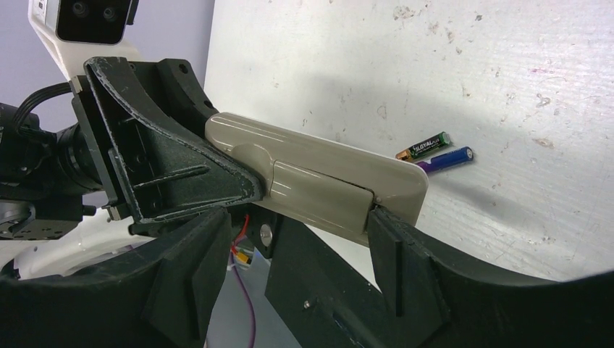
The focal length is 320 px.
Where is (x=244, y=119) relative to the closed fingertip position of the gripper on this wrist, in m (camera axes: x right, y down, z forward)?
(-0.032, -0.049, 0.033)

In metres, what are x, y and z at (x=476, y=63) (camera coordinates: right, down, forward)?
(0.114, -0.073, 0.207)

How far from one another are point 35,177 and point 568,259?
1.171 ft

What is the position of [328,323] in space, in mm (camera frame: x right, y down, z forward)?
(25, 156, 325)

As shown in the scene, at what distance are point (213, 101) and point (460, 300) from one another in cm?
59.7

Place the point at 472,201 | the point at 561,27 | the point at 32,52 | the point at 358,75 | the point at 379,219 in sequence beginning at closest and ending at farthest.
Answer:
1. the point at 379,219
2. the point at 561,27
3. the point at 472,201
4. the point at 358,75
5. the point at 32,52

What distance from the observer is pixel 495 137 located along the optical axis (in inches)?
7.77

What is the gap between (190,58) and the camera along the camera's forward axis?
0.627 metres

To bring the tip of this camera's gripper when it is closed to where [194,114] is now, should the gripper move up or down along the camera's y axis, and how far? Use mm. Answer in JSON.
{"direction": "up", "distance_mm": 58}

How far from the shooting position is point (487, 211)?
202 millimetres

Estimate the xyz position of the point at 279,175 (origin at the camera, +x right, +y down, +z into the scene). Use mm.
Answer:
(-14, 1, 170)

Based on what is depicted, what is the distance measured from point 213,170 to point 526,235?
0.187 m

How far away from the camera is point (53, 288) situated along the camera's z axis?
4.4cm

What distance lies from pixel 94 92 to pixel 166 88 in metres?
0.050

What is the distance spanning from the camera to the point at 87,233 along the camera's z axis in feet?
1.278

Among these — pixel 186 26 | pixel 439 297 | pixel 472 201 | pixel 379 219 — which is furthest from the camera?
pixel 186 26

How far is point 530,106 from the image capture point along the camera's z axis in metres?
0.182

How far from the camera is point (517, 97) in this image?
0.188m

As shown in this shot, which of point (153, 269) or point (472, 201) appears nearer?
point (153, 269)

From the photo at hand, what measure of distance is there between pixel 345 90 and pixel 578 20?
0.178m

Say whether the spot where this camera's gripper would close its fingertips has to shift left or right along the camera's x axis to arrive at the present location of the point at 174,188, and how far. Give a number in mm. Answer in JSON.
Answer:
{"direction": "left", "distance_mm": 77}

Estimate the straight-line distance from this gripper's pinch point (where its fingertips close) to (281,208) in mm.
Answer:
30

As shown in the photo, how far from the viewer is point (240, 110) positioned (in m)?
0.504

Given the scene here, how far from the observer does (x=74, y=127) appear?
0.722 feet

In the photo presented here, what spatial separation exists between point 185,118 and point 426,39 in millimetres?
186

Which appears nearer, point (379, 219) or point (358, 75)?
point (379, 219)

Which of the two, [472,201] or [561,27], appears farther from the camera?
[472,201]
